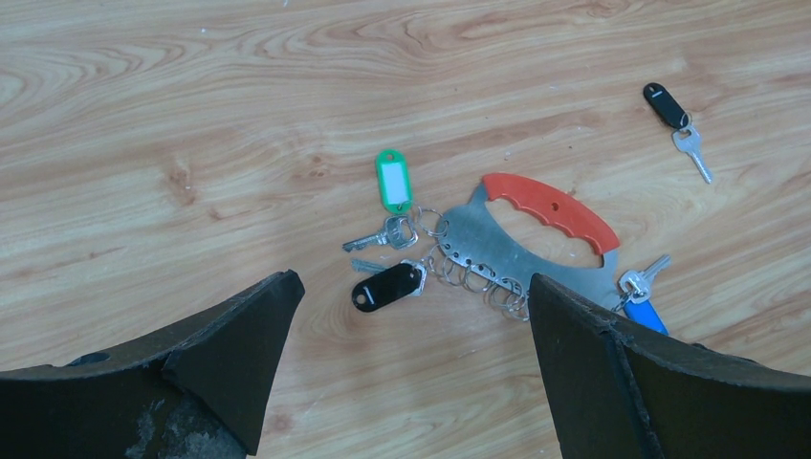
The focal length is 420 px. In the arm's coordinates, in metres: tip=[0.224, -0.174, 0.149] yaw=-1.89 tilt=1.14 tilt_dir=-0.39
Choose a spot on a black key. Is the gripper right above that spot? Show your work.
Black key: pixel (392, 284)
Spot straight below the gripper: (378, 306)
Offset right in the picture ≈ 0.009 m
Offset up in the picture ≈ 0.015 m
Picture right, in the arm's axes = (cos(yaw), sin(yaw)) = (cos(-1.89), sin(-1.89)) = (-0.314, -0.949)
Picture up, in the arm's axes = (-sin(yaw), cos(yaw)) = (0.949, -0.314)
Move = offset right · picture right + offset up · picture up = 0.009 · (-0.314, -0.949) + 0.015 · (0.949, -0.314) = (0.011, -0.013) m
Goal = tip + move = (0.224, -0.174) + (0.011, -0.013) = (0.235, -0.187) m
Distance to move = √(0.011² + (-0.013)²) = 0.017 m
Lined up (within 0.02 m)? 0.017 < 0.02, so yes
